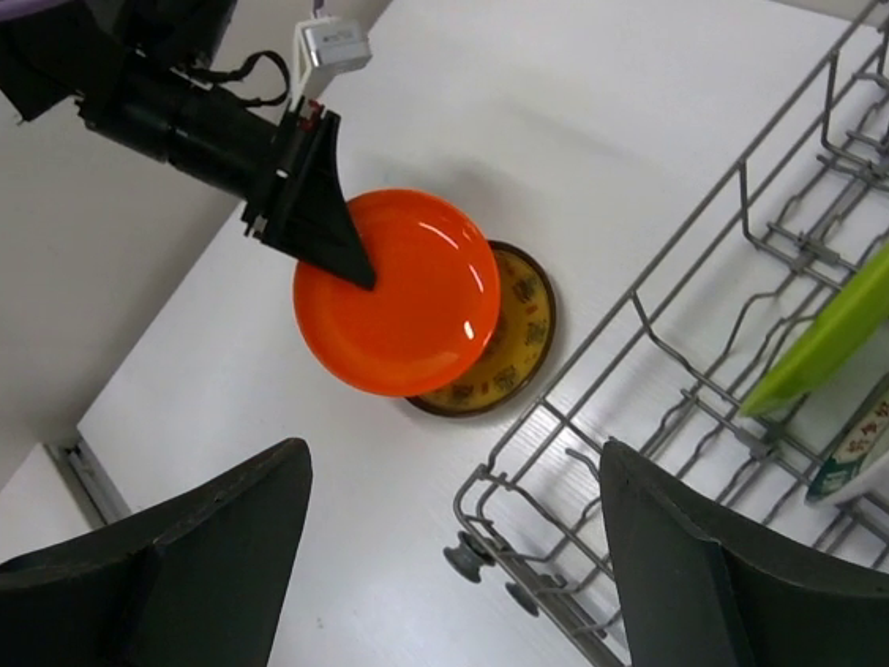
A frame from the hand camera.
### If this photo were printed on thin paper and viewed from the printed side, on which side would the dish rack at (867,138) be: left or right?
right

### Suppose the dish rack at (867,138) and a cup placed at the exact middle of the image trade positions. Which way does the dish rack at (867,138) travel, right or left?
left

